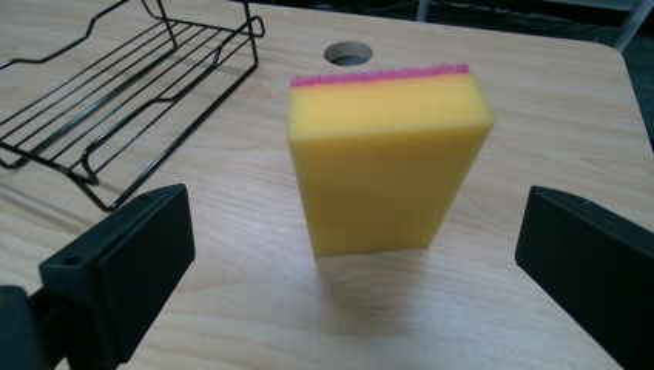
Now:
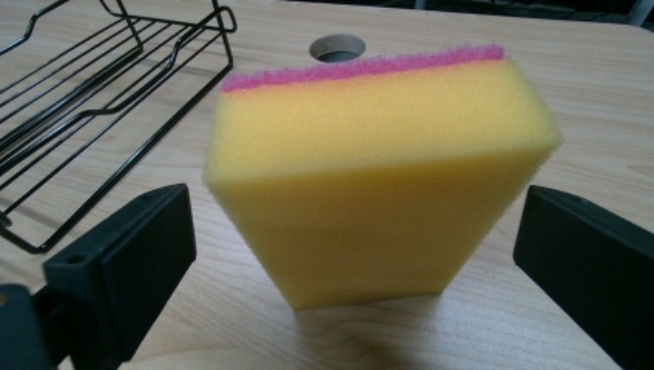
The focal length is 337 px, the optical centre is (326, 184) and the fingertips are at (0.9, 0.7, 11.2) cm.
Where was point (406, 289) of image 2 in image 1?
[402, 240]
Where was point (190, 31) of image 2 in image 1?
[230, 36]
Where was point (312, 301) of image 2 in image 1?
[330, 250]
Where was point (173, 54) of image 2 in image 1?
[215, 55]
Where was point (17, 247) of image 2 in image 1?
[94, 204]
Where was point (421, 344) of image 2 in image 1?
[412, 282]
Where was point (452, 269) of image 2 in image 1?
[436, 221]
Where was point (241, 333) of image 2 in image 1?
[274, 272]
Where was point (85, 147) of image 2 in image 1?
[142, 131]
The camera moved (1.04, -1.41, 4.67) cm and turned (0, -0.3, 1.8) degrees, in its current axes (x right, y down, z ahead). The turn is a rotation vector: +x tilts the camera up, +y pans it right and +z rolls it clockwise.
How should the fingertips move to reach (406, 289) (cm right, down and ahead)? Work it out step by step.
In image 1: (402, 240)
Lens distortion: small
With the camera's turn undone = (402, 240) rotated by (0, 0.3, -1.8) degrees = (406, 238)
Shift in y = 238 − 289 = -51 px
Pixels from centre = 238 − 184 = 54 px
Depth = (focal length × move down − pixels from centre × move ahead) / shift = (337 × (-1.41) − 54 × 4.67) / (-51) = (-475.17 − 252.18) / (-51) = -727.35 / (-51) = 14.3 cm
Right of the camera = (x − centre x) × depth / focal length = (406 − 326) × 14.3 / 337 = 3.4 cm
Down from the camera = (y − centre y) × depth / focal length = (289 − 184) × 14.3 / 337 = 4.5 cm
Offset = (right, down, depth) − fingertips = (3.4, 4.5, 14.3) − (0.9, 0.7, 11.2) = (2.5, 3.8, 3.1) cm
Between the fingers? no
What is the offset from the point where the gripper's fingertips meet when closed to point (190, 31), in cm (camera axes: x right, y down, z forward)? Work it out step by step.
In image 1: (230, 36)
Lens distortion: small
With the camera's turn undone = (230, 36) rotated by (0, 0.3, -1.8) degrees = (227, 39)
Shift in x = 227 − 190 = 37 px
Pixels from centre = 227 − 326 = -99 px
Depth = (focal length × move right − pixels from centre × move ahead) / shift = (337 × 1.04 − (-99) × 4.67) / 37 = (350.48 − (-462.33)) / 37 = 812.81 / 37 = 22.0 cm
Right of the camera ≈ -8.9 cm
Down from the camera ≈ -10.1 cm
Offset = (right, down, depth) − fingertips = (-8.9, -10.1, 22.0) − (0.9, 0.7, 11.2) = (-9.8, -10.8, 10.8) cm
Between the fingers? no
